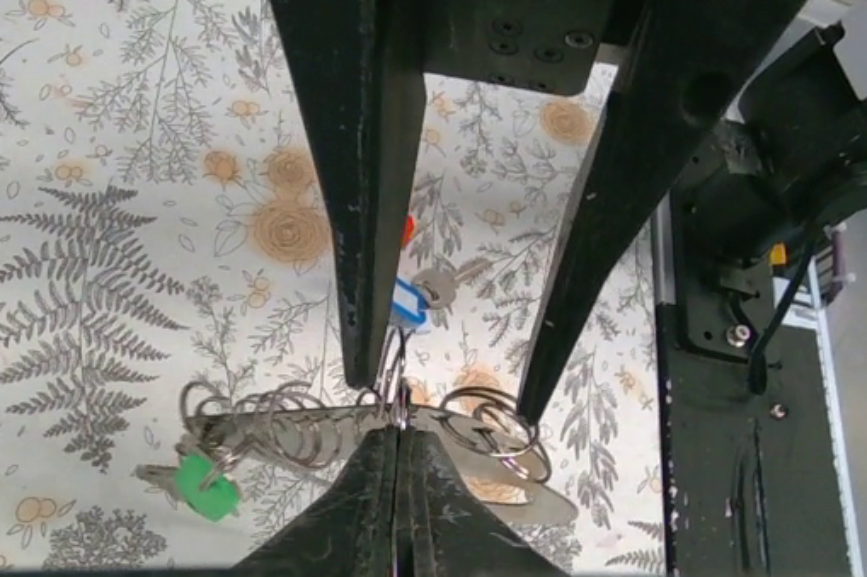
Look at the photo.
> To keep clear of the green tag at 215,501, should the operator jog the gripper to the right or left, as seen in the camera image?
Right.
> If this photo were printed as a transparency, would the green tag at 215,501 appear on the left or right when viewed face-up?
Left.
